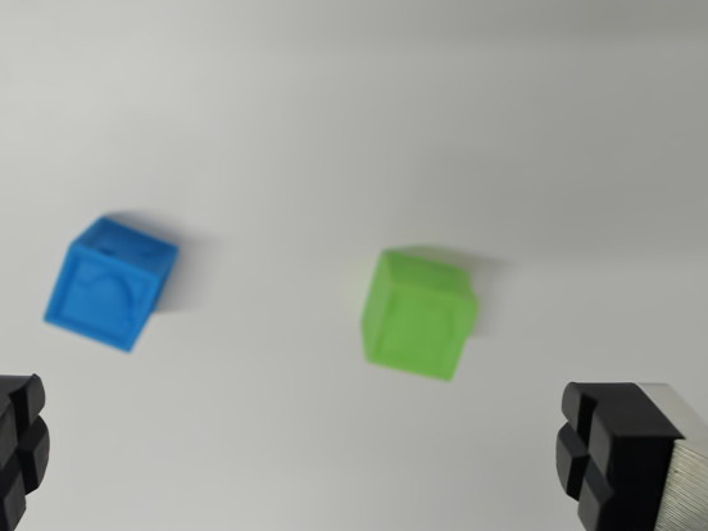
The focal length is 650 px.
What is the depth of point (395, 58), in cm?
38.8
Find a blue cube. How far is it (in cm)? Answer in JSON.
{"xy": [112, 284], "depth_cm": 37.9}
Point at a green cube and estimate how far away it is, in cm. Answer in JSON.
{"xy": [418, 312], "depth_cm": 38.5}
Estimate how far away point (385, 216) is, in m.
0.418
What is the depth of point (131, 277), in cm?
37.8
